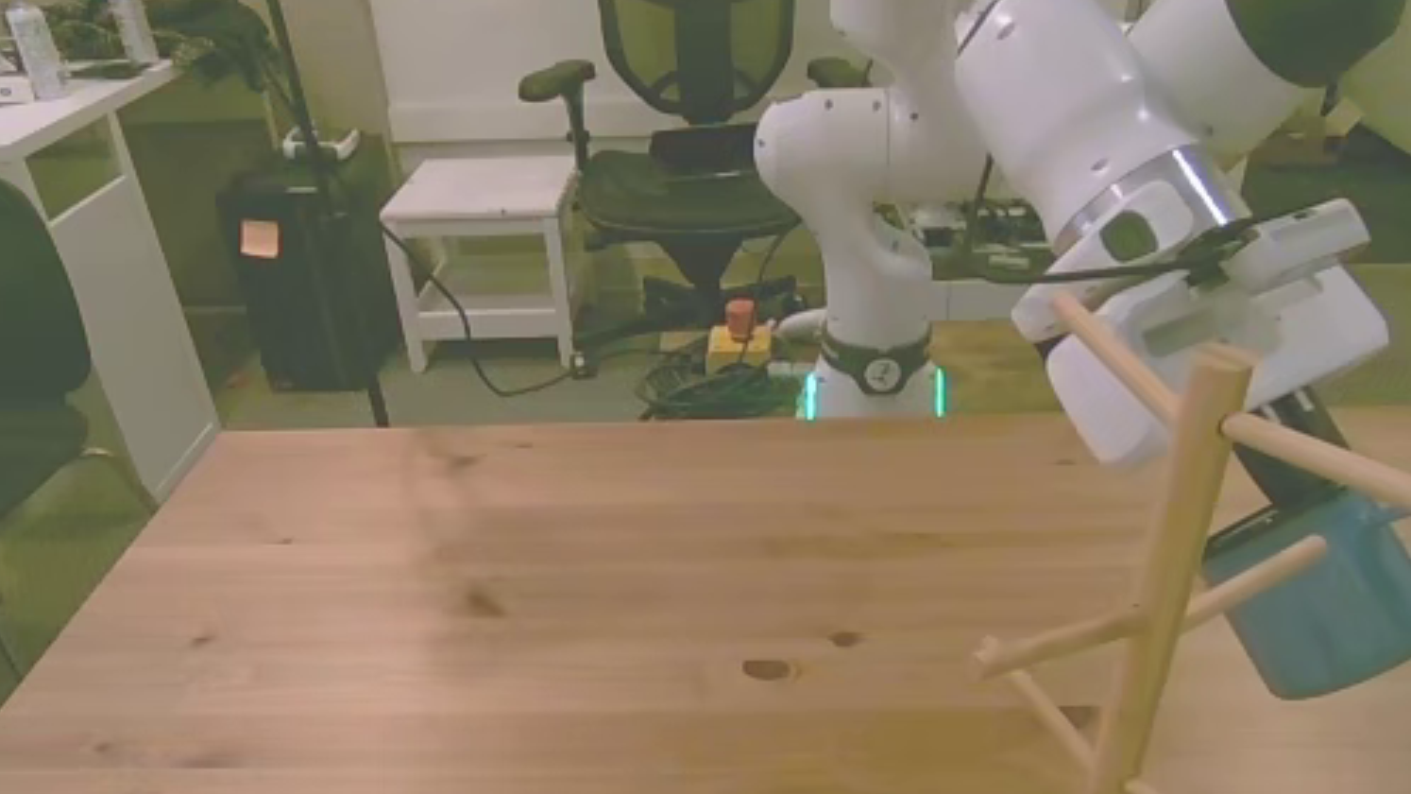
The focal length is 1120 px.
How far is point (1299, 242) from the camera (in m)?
0.583
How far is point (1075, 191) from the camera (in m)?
0.554
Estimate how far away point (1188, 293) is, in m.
0.538
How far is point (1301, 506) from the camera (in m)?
0.532
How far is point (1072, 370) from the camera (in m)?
0.519
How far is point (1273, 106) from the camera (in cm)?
57.2
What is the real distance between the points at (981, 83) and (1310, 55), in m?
0.154
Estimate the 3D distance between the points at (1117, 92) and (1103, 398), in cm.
16.1
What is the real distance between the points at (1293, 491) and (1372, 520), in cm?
3.7
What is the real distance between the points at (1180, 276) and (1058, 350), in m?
0.068
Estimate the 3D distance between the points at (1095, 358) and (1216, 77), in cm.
18.1
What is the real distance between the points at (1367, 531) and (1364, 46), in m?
0.232
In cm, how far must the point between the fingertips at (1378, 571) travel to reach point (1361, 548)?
1.8
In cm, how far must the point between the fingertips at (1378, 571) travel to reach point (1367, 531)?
2.2
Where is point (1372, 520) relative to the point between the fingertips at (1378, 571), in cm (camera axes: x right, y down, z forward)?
-0.4, -2.4, -0.3
